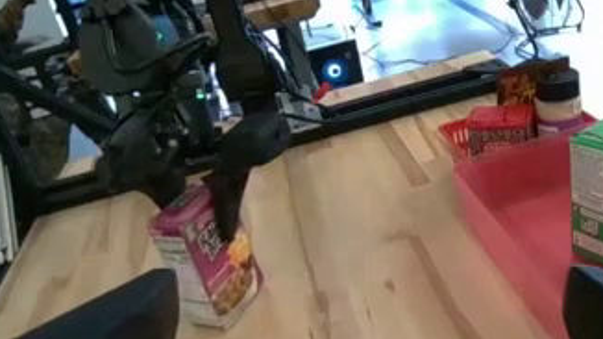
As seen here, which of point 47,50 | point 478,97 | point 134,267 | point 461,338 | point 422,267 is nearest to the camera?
point 461,338

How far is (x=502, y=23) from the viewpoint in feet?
11.455

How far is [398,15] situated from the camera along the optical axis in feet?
13.481

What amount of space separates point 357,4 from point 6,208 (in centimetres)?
389.8

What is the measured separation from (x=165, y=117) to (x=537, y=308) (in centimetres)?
33.5

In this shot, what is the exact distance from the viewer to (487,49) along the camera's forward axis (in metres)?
3.186

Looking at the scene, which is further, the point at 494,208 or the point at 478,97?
the point at 478,97

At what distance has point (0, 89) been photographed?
817mm

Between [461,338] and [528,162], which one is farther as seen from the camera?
[528,162]

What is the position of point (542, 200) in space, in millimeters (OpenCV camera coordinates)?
(256, 33, 624)

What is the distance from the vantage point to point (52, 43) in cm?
208.8

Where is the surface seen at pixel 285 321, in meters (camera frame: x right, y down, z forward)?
(-0.014, 0.141, 0.558)

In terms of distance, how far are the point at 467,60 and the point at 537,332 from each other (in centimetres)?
62.3

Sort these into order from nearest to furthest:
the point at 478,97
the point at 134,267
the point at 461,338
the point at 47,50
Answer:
the point at 461,338 → the point at 134,267 → the point at 478,97 → the point at 47,50

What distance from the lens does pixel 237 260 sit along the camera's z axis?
1.893 ft

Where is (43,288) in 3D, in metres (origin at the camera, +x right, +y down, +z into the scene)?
(-0.302, 0.140, 0.715)

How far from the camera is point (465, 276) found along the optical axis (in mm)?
551

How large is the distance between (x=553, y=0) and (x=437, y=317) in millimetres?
3221

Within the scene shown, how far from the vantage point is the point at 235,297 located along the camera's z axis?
22.69 inches

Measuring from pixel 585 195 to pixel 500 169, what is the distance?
0.127 meters

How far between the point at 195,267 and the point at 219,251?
3.1 centimetres

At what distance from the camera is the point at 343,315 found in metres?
0.546

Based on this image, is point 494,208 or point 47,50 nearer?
point 494,208
